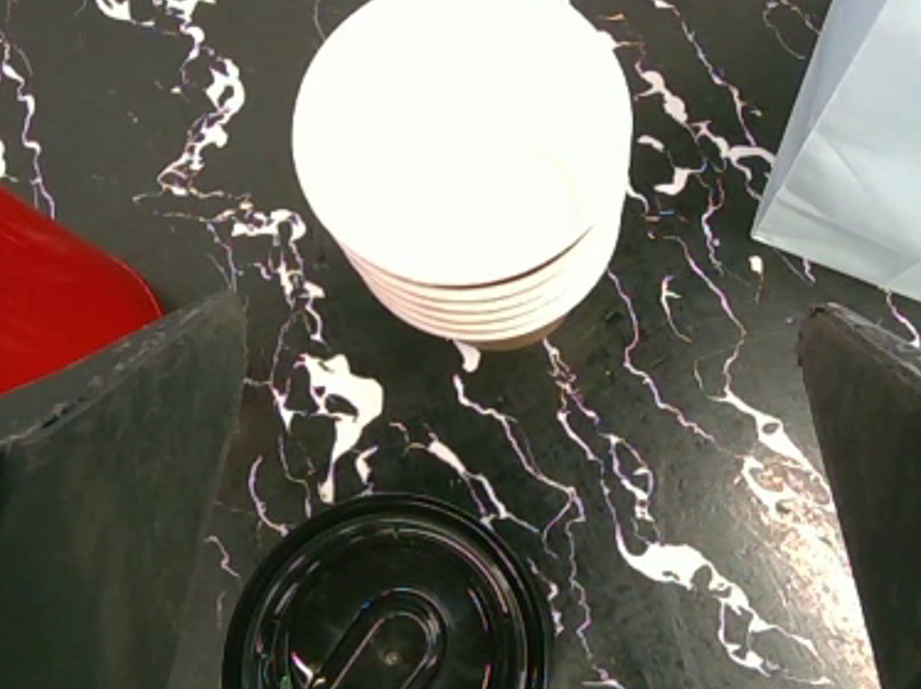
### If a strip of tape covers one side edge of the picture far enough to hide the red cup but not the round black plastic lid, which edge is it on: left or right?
left

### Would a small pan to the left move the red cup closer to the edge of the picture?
no

